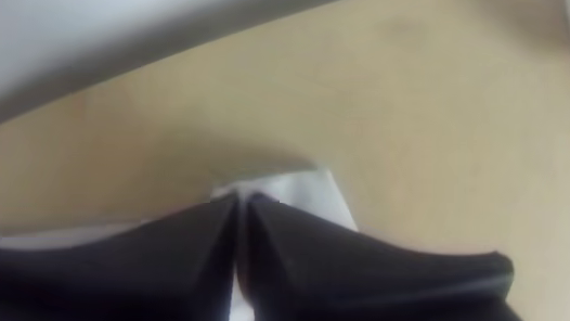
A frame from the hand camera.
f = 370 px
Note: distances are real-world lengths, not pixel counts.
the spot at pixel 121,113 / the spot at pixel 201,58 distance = 86 millimeters
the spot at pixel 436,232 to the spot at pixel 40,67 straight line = 536 millimeters
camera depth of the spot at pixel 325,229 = 71 millimeters
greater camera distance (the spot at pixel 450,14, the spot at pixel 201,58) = the spot at pixel 201,58
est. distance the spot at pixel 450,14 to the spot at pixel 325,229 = 224 millimeters
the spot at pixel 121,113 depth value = 299 millimeters
